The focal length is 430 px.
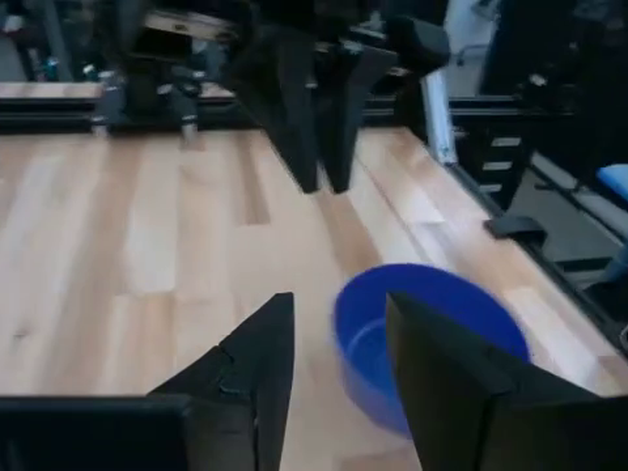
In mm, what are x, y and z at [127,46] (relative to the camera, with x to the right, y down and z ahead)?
(-82, -83, 183)

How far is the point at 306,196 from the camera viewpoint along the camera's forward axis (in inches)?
18.46

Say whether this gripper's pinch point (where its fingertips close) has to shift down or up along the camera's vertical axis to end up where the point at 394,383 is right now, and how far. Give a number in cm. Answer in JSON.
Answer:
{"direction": "down", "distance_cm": 8.2}

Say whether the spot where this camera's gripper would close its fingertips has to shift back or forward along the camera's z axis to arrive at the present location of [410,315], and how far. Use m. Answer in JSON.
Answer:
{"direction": "back", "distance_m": 0.019}

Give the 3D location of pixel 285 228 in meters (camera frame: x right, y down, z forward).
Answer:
(-0.028, -0.007, 0.419)

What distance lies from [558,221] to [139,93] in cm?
217.7

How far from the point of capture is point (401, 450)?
0.26 m

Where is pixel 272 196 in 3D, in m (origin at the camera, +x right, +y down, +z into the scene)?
(-0.045, -0.042, 0.463)

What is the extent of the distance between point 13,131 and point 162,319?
1.265ft

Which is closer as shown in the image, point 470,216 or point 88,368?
point 88,368

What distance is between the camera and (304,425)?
10.28 inches

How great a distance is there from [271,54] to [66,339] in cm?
23.9

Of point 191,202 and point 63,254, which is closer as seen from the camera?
point 63,254

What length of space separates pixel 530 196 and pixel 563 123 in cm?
180.9

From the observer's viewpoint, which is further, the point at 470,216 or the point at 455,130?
the point at 455,130

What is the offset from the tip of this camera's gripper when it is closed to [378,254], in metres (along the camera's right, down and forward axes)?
(0.053, -0.002, 0.291)

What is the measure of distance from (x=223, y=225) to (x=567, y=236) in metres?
2.09

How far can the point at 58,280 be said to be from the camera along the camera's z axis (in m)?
0.34

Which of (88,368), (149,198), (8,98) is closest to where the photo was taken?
(88,368)

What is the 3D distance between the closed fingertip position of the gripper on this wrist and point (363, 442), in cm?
18.3

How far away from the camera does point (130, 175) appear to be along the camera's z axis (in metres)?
0.47

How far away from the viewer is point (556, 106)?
0.68m

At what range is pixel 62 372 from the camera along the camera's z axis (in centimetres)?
27.2

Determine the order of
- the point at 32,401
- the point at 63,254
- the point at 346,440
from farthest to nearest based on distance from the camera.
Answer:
the point at 63,254, the point at 346,440, the point at 32,401

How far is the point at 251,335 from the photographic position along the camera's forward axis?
0.256 feet

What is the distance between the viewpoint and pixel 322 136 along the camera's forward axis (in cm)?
21.9

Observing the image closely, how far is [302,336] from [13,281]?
235mm
